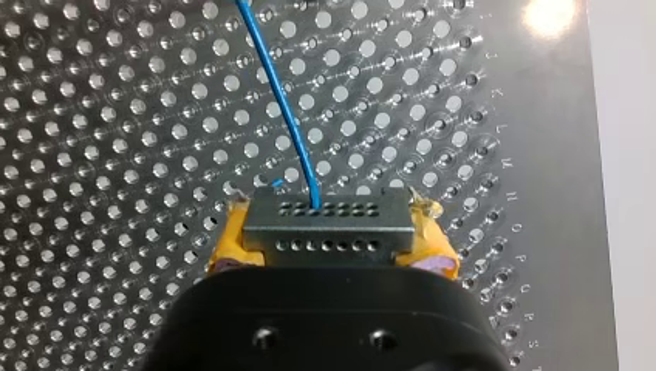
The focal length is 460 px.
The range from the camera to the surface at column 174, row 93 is 0.281 m.
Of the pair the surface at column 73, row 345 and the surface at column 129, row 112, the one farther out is the surface at column 73, row 345.
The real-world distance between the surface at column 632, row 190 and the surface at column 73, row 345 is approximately 0.397 m.
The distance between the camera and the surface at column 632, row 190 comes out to 0.297 m.
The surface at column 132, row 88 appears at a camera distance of 0.280 m.
